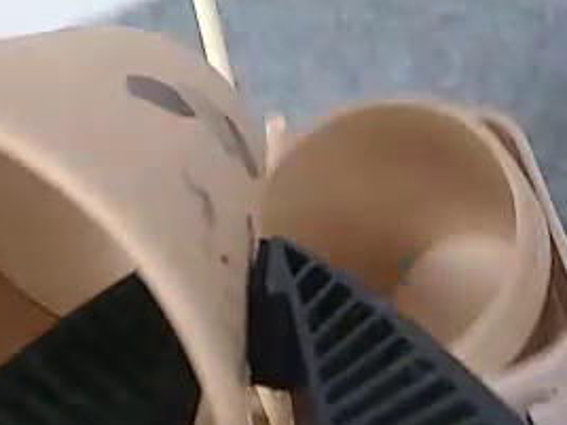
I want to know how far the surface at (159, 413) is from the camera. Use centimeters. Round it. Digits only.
10
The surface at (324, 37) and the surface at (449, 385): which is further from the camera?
surface at (324, 37)
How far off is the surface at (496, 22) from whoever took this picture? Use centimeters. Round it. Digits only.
45
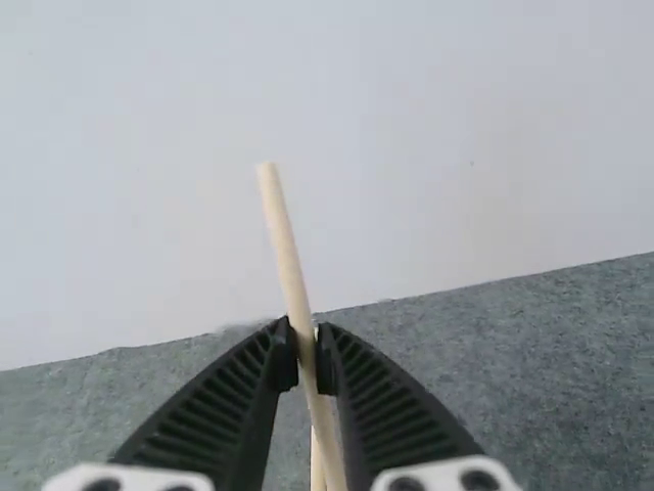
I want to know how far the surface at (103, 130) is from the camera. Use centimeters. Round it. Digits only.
34
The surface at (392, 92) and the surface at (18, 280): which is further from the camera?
surface at (18, 280)
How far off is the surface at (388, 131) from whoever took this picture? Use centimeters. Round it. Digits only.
35
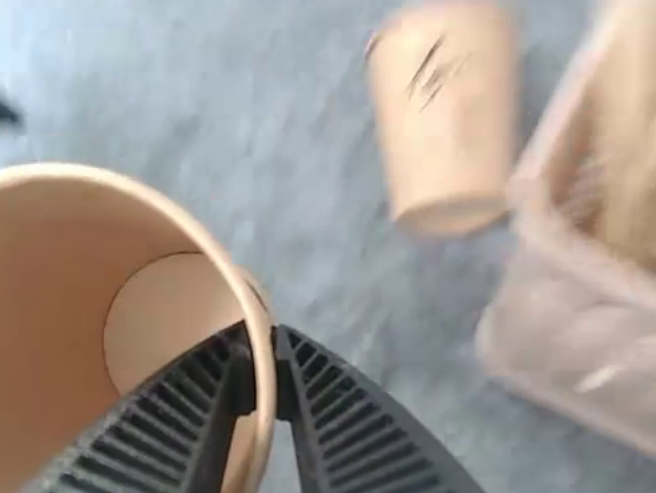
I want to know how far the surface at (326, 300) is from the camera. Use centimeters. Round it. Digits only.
31
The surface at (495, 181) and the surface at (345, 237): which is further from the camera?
surface at (345, 237)
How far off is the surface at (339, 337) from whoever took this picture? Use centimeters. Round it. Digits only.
30
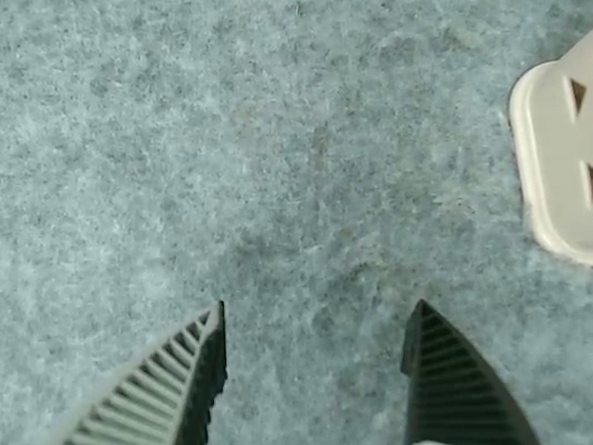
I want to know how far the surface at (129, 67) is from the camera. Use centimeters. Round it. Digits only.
17
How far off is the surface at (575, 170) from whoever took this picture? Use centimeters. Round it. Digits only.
14
